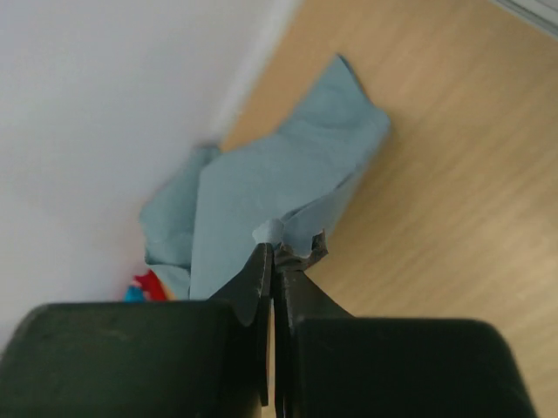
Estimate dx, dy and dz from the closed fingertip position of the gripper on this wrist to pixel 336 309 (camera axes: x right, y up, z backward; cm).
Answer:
(0.8, 0.8, 11.5)

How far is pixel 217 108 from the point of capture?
0.664 metres

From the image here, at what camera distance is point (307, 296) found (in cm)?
8.7

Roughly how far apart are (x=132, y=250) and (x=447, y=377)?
91.9 centimetres

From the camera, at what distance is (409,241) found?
1.486 feet

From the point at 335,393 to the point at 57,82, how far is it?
1.863 ft

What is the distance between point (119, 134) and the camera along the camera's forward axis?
0.583 metres

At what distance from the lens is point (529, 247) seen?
364 millimetres

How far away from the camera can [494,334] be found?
3.3 centimetres

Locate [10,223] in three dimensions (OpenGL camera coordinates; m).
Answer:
(-0.472, -0.026, -0.592)

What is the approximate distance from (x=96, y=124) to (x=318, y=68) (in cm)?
36.7

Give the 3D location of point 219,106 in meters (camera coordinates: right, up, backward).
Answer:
(-0.119, 0.198, -0.663)

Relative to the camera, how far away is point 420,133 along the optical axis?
43.5cm

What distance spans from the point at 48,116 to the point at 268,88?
0.345m

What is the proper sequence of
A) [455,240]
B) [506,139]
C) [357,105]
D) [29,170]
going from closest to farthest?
[506,139] < [455,240] < [357,105] < [29,170]

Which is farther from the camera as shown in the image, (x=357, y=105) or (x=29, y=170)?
(x=29, y=170)

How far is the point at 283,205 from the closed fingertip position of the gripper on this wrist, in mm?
386

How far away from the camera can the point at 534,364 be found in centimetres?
37.0

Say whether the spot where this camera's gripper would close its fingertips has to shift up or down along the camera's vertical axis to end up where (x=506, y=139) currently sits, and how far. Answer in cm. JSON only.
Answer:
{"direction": "up", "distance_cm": 9.4}

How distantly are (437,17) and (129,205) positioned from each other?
2.126 feet

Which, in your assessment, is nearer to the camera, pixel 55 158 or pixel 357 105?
pixel 357 105

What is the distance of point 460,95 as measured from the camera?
1.315ft

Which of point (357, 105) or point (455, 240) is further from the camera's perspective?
point (357, 105)

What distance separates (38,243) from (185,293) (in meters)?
0.302

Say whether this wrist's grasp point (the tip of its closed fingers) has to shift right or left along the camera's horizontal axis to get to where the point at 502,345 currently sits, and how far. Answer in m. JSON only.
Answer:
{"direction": "right", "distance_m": 0.024}

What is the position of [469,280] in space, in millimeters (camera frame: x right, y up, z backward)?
(227, -87, -406)

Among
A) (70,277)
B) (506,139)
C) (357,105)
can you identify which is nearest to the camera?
(506,139)
